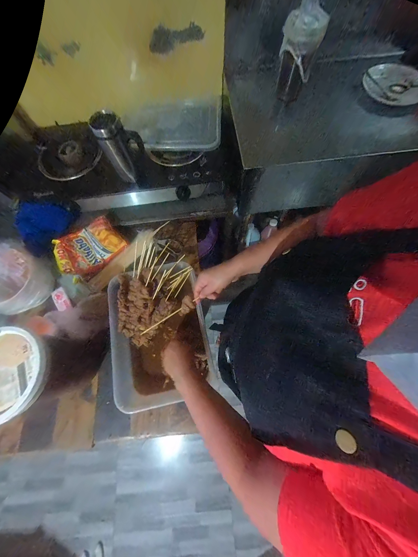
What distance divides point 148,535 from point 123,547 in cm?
12.8

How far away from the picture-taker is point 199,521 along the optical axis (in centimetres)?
99.8

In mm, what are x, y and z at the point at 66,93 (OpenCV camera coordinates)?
(-587, -760, 812)

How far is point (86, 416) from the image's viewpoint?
1.779 ft

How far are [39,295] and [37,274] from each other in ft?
0.224

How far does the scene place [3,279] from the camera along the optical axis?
0.574 meters

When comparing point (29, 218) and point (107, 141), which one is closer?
point (107, 141)

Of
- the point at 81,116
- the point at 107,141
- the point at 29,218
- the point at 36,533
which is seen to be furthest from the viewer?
the point at 36,533

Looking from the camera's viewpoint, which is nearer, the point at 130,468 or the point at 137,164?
the point at 137,164

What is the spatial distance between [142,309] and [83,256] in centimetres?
32.7

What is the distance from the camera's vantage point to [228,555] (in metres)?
0.951

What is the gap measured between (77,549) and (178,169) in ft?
6.052

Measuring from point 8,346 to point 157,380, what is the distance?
0.335 metres

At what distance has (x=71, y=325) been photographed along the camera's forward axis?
0.571m

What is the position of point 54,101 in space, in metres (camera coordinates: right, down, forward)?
(-0.649, -0.745, 0.832)

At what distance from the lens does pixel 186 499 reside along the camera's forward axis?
1.029m

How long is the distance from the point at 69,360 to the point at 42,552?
143.8 cm

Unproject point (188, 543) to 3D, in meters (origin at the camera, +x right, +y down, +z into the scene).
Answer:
(-0.101, 1.301, 0.971)

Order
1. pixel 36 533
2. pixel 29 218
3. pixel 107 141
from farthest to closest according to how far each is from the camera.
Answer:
pixel 36 533
pixel 29 218
pixel 107 141

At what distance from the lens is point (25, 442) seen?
534 millimetres

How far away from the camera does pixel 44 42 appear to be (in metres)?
0.690

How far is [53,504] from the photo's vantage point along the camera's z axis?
3.363ft

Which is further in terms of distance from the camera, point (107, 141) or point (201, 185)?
point (201, 185)
